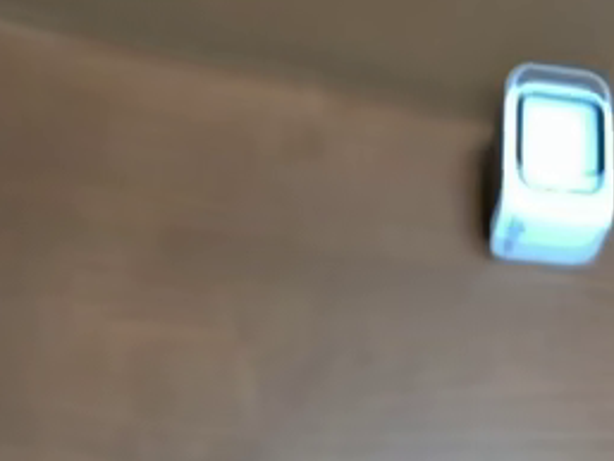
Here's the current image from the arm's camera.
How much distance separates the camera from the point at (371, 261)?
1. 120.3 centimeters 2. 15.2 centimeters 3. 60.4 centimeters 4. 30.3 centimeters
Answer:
3. 60.4 centimeters
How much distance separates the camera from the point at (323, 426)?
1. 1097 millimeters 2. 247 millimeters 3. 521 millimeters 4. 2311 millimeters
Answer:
3. 521 millimeters
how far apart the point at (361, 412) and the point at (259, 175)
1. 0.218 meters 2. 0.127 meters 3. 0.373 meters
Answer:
1. 0.218 meters
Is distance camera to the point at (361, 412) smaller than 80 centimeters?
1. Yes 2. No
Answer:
1. Yes
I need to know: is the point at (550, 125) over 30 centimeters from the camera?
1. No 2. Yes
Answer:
2. Yes
